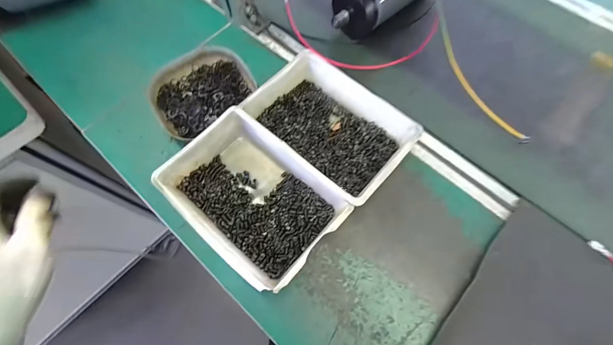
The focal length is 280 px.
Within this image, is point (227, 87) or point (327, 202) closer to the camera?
point (327, 202)

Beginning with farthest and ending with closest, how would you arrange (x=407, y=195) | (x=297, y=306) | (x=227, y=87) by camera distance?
(x=227, y=87) > (x=407, y=195) > (x=297, y=306)

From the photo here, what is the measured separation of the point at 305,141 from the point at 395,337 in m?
0.260

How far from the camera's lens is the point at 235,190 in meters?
0.371

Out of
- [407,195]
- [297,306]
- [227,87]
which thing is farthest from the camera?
[227,87]

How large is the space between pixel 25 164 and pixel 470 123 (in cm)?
72.6

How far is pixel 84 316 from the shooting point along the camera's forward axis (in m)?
0.888

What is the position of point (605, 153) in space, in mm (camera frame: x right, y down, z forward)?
(453, -28, 422)

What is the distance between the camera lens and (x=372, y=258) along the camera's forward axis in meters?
0.351

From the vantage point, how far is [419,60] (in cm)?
43.9

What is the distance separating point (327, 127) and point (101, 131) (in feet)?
1.208

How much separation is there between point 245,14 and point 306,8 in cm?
12.5

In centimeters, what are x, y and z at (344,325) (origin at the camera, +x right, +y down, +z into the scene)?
(4.4, 17.7, 32.5)

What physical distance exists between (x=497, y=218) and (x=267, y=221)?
11.68 inches

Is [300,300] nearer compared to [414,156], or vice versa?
[300,300]

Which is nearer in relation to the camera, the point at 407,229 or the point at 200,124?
the point at 407,229

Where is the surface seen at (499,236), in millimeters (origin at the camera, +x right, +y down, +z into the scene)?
(244, 81, 353)

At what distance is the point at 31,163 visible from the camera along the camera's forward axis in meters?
0.488

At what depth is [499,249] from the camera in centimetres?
34.7

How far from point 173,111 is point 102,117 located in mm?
150

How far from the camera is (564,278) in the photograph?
33.3 cm

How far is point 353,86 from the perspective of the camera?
39.4 cm

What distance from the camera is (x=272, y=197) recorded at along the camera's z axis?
14.31 inches
